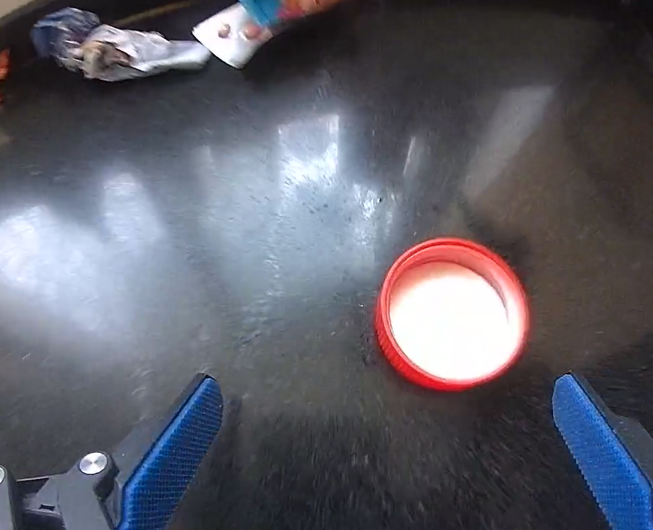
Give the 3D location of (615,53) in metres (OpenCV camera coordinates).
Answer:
(0.233, -0.179, 0.248)

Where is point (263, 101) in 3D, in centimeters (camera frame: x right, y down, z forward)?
(-3.4, -8.3, 19.8)

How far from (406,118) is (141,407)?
6.92 inches

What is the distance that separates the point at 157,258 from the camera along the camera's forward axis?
0.16 meters

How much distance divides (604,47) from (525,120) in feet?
0.53

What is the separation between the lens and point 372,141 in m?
0.19

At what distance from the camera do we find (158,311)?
150mm

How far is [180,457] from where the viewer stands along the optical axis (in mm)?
92

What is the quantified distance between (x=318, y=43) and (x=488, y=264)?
0.17 metres

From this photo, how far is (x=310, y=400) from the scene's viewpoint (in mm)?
138

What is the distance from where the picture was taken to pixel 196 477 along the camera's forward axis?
0.12 m

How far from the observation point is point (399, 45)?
0.22 m

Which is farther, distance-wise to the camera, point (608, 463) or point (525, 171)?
point (525, 171)

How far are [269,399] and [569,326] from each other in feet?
0.40

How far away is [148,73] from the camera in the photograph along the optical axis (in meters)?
0.20

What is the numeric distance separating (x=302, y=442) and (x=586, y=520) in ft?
0.38

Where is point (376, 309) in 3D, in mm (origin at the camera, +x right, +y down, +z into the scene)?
(18, 16, 151)

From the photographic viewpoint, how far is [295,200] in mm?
172

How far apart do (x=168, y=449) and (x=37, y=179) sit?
0.17 m

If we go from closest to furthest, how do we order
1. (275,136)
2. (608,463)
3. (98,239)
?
(608,463) < (98,239) < (275,136)

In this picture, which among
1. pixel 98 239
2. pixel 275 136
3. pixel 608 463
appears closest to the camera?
pixel 608 463

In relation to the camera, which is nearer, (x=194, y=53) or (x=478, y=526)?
(x=478, y=526)

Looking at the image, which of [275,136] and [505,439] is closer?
[505,439]
